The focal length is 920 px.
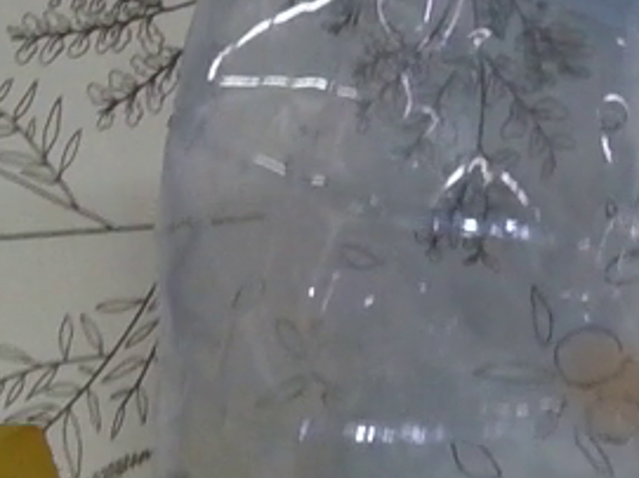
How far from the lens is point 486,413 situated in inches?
5.19

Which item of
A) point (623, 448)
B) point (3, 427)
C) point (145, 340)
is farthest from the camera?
point (145, 340)

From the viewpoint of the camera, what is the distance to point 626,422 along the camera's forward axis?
0.129 m

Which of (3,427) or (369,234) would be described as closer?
(3,427)

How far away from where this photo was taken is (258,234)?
13.8 centimetres

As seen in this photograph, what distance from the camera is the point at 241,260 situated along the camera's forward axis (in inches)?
5.49

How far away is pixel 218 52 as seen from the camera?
14.0 cm

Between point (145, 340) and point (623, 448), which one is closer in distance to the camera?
point (623, 448)

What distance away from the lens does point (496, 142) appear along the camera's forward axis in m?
0.127

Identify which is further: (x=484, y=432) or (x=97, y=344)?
(x=97, y=344)

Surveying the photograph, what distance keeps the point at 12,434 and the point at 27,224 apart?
61mm

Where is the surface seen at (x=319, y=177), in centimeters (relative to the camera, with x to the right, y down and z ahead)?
(0.0, -0.9, 13.5)

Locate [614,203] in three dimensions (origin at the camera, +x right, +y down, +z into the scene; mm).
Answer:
(41, -5, 123)

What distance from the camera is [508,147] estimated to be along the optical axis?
0.416 feet

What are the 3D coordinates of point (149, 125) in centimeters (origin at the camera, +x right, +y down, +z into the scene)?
(-2.5, -1.8, 14.6)

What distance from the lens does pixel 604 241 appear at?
12.4 cm

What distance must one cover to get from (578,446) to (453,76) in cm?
5.6

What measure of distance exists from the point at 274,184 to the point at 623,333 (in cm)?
5.4

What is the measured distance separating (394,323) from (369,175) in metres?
0.021

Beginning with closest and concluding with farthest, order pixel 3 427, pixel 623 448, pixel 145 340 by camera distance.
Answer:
pixel 3 427 → pixel 623 448 → pixel 145 340

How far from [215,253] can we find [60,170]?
0.097 feet

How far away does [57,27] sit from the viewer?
149 millimetres
